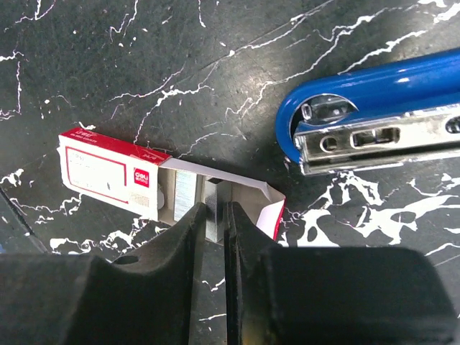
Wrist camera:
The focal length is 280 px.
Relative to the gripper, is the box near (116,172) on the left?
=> Yes
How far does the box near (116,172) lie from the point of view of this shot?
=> 15.7 cm
